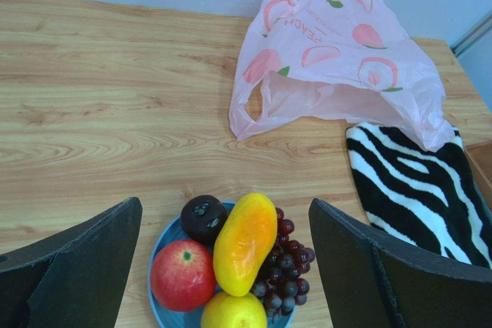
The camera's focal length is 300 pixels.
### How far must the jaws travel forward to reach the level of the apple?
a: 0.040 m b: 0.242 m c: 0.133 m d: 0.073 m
a

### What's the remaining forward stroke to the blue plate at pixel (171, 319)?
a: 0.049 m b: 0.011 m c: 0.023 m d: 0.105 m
b

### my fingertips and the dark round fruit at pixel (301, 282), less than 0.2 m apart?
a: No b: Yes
a

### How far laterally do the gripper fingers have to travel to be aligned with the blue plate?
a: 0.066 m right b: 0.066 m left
b

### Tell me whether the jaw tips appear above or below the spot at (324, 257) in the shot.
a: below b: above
b

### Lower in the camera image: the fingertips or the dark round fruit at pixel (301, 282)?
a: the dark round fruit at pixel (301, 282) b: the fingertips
a

